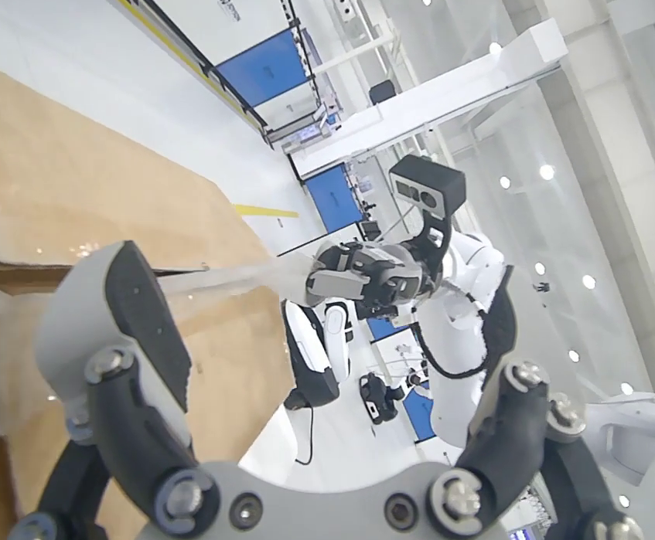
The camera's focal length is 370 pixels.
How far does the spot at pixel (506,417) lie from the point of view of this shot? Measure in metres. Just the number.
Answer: 0.07
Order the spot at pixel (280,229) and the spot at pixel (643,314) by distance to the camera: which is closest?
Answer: spot at pixel (280,229)
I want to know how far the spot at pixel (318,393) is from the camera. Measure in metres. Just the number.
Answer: 2.28
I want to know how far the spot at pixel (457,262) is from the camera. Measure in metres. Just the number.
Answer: 0.42
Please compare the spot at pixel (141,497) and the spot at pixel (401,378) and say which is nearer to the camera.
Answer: spot at pixel (141,497)
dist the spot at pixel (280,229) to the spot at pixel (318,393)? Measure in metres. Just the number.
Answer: 2.12
